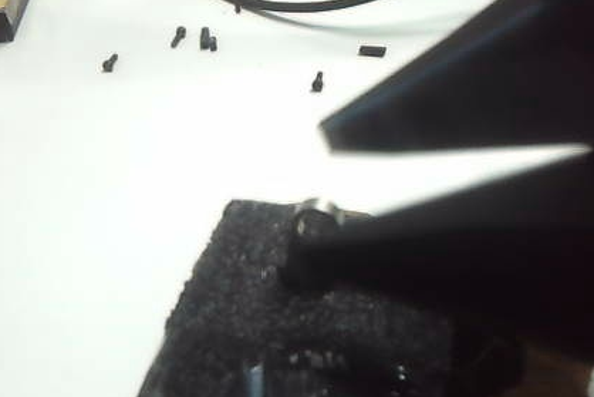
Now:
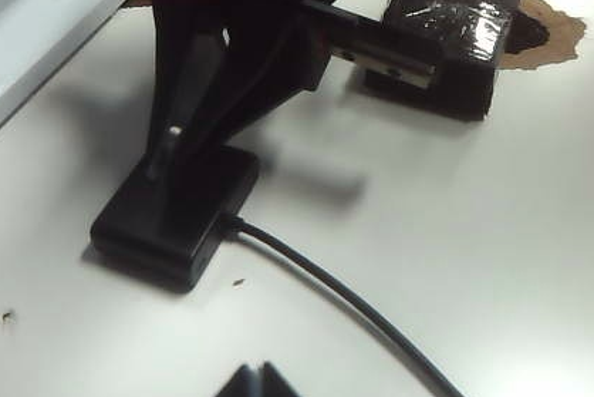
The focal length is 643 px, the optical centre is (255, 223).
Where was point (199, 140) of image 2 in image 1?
out of view
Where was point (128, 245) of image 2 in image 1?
out of view
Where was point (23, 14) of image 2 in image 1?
out of view
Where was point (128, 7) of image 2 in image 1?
out of view
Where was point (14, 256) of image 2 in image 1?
out of view
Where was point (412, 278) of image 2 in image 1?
out of view
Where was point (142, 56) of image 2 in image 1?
out of view
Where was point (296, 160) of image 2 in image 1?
out of view
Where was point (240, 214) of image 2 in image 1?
out of view
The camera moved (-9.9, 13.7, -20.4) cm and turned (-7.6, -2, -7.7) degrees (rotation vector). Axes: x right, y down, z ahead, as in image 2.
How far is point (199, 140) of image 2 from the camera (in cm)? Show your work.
Match in image 1: out of view, so can't triangulate
Estimated depth ≈ 26.2 cm
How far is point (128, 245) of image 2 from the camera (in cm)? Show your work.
Match in image 1: out of view, so can't triangulate
Estimated depth ≈ 27.4 cm
